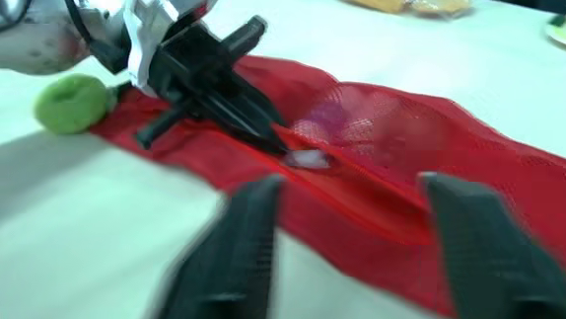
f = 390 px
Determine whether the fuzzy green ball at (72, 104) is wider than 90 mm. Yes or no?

no

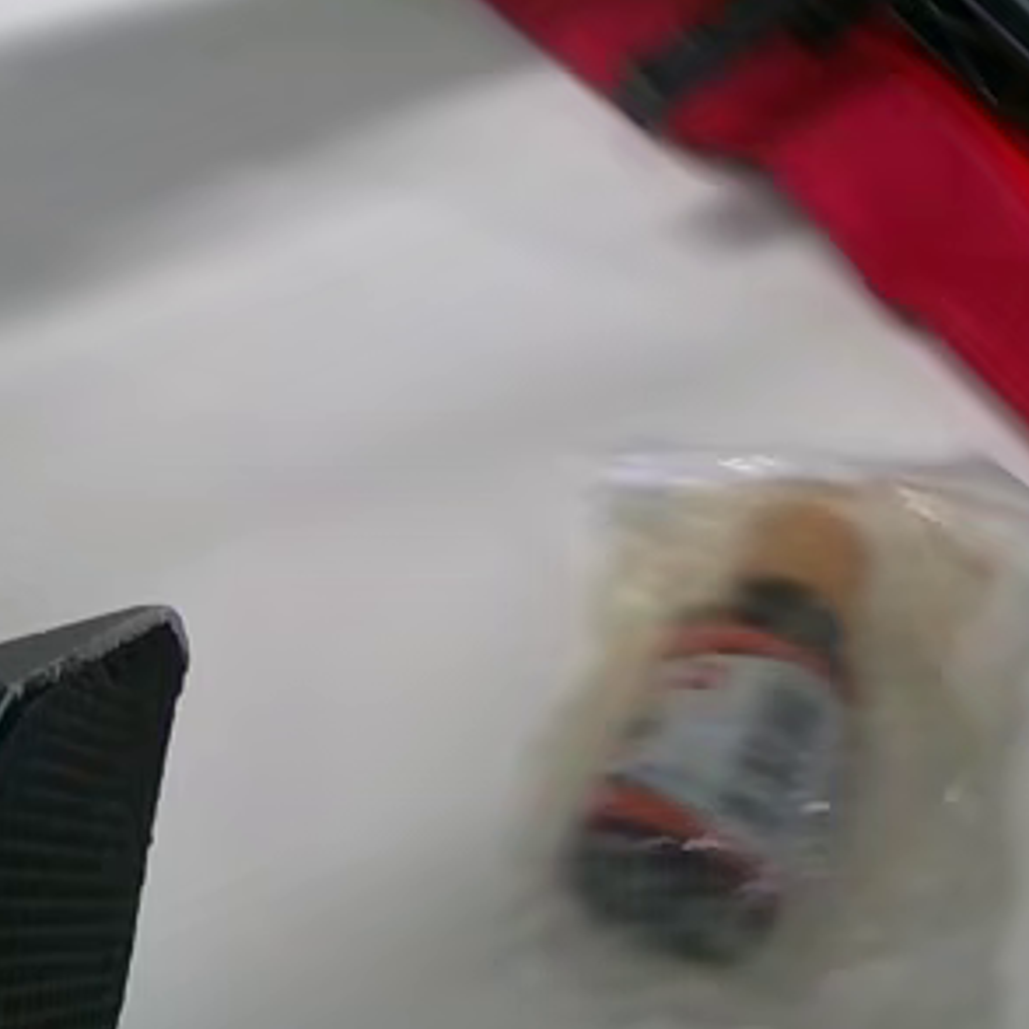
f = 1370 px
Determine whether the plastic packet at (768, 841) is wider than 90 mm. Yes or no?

no

